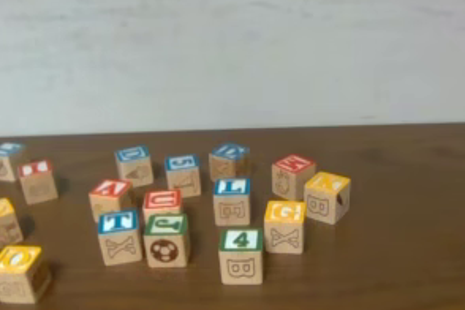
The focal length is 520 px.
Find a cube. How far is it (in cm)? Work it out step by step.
Pixel: (326, 189)
Opposite edges: (328, 173), (328, 222)
Size in the image = 222 - 173 = 49 px
Real size ≈ 4.2 cm
Depth = focal length × real size / size in the image = 520 × 4.2 / 49 = 44.6 cm
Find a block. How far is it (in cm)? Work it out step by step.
Pixel: (18, 271)
Opposite edges: (20, 245), (20, 302)
Size in the image = 302 - 245 = 57 px
Real size ≈ 4.1 cm
Depth = focal length × real size / size in the image = 520 × 4.1 / 57 = 37.4 cm
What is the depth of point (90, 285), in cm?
38.6
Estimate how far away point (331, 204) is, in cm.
42.7
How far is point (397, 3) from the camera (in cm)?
54.3
